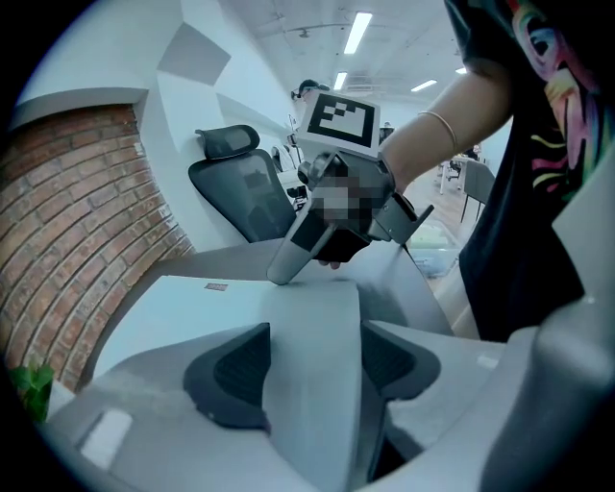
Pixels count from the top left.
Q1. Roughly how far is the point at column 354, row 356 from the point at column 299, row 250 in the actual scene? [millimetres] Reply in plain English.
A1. A straight line from the point at column 354, row 356 to the point at column 299, row 250 would be 88 mm long.

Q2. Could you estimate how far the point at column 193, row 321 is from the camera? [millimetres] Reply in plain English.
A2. From the viewpoint of this photo, the point at column 193, row 321 is 104 mm away.

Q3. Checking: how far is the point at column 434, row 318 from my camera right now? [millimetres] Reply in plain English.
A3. The z-distance from the camera to the point at column 434, row 318 is 128 mm.

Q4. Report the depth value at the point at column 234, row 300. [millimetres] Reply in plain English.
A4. The z-distance from the camera to the point at column 234, row 300 is 118 mm.

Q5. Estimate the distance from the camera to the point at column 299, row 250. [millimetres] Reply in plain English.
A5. The point at column 299, row 250 has a depth from the camera of 121 mm.

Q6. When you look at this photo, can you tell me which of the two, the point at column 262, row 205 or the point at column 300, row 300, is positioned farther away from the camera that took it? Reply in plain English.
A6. Of the point at column 262, row 205 and the point at column 300, row 300, the camera is farther from the point at column 262, row 205.

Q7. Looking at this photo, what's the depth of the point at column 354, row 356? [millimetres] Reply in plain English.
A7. From where the picture was taken, the point at column 354, row 356 is about 78 mm away.

